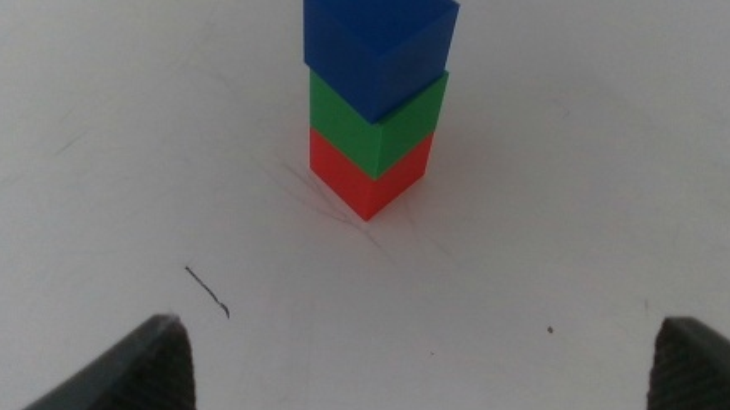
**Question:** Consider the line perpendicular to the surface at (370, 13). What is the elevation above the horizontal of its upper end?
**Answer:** 88°.

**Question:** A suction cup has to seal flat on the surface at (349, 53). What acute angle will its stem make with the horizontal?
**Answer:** 0°.

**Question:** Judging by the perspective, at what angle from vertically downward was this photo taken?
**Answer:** 27°.

